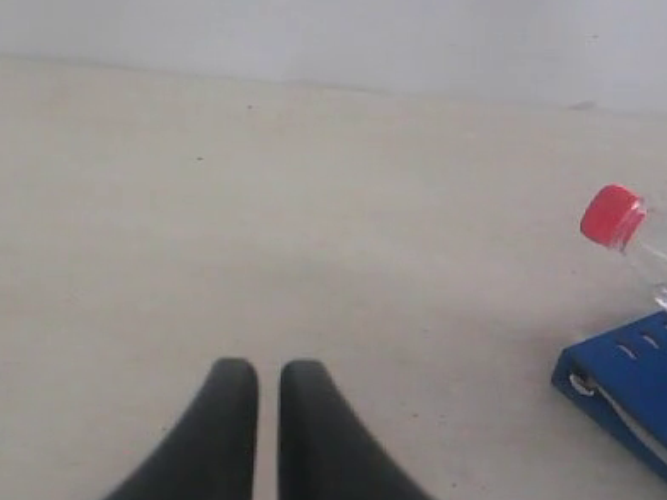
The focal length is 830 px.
- measured depth of the spot at (443, 393): 40.8 cm
- estimated depth of the spot at (616, 60): 69.2 cm
- the spot at (443, 393) ↔ the spot at (337, 475) distance: 33.1 cm
- the spot at (58, 269) z-depth: 43.2 cm
